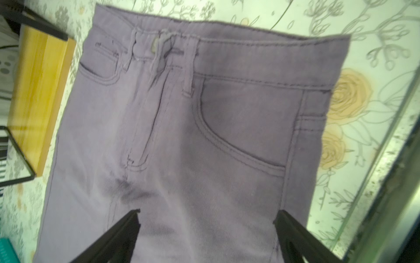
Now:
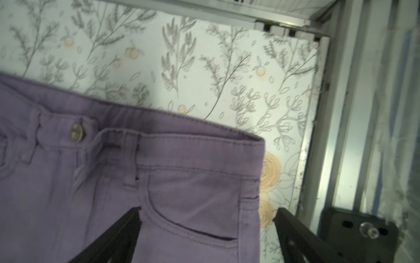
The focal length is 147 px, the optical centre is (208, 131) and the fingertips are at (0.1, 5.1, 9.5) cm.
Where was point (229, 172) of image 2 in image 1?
[289, 83]
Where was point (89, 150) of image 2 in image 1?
[159, 55]
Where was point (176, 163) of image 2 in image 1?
[230, 73]
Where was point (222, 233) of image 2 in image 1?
[268, 156]
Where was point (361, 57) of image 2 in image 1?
out of view
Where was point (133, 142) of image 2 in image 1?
[193, 46]
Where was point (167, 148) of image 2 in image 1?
[223, 55]
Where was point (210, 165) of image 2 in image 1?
[266, 74]
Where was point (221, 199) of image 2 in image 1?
[274, 117]
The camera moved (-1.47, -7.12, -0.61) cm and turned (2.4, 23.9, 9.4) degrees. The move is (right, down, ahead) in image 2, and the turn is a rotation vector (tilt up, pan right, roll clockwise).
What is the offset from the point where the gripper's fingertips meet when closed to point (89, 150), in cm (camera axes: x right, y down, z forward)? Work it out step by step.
Match in image 1: (159, 55)
Lens distortion: small, but non-square pixels can throw off triangulation
Estimated depth ≈ 14.2 cm
Right of the camera = (x − centre x) × depth / focal length = (89 − 208) × 14.2 / 147 = -11.5 cm
Down from the camera = (y − centre y) × depth / focal length = (150 − 131) × 14.2 / 147 = 1.8 cm
From the fingertips = (right, down, depth) − fingertips = (-11.5, 1.8, 14.2) − (0.1, 5.1, 9.5) = (-11.6, -3.3, 4.7) cm
Is that point where the fingertips would close? no
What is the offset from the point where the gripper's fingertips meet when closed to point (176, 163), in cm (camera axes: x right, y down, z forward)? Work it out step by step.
Match in image 1: (230, 73)
Lens distortion: small, but non-square pixels can throw off triangulation
Estimated depth ≈ 14.5 cm
Right of the camera ≈ -3.1 cm
Down from the camera ≈ 2.9 cm
From the fingertips = (right, down, depth) − fingertips = (-3.1, 2.9, 14.5) − (0.1, 5.1, 9.5) = (-3.2, -2.2, 5.0) cm
Is that point where the fingertips would close? no
